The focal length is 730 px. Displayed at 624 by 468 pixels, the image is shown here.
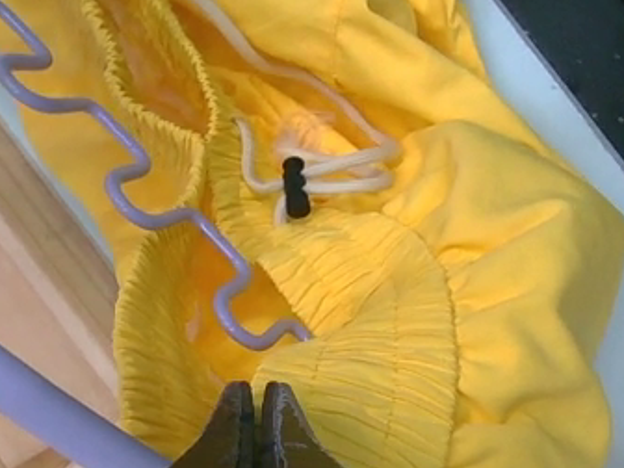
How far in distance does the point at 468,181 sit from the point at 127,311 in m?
0.105

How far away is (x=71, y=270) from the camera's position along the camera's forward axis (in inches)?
17.17

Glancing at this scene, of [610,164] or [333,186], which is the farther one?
[610,164]

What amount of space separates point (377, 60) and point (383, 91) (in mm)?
12

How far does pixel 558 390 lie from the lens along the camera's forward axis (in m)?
0.193

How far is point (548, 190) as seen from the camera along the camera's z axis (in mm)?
217

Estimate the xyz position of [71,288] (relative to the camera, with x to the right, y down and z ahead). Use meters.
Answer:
(-0.145, 0.033, 0.427)

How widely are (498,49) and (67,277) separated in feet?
0.887

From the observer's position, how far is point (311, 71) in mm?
303

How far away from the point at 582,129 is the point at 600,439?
6.35 inches

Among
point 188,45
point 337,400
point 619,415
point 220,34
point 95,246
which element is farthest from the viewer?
point 95,246

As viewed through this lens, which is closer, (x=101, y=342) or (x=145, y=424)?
(x=145, y=424)

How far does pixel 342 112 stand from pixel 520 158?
10.2 centimetres

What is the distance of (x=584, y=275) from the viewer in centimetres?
21.1

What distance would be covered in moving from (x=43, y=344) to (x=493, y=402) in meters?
0.400

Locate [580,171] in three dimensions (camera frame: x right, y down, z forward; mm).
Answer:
(116, -26, 327)

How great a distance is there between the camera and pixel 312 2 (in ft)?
0.945

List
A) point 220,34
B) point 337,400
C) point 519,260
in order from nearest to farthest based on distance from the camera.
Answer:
1. point 337,400
2. point 519,260
3. point 220,34

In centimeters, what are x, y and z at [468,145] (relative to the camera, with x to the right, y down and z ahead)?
(4.7, -2.6, 22.7)

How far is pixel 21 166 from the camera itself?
0.464 m

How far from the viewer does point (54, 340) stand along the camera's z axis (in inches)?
19.48

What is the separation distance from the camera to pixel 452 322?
18.2 centimetres

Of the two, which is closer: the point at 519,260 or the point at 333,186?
the point at 519,260
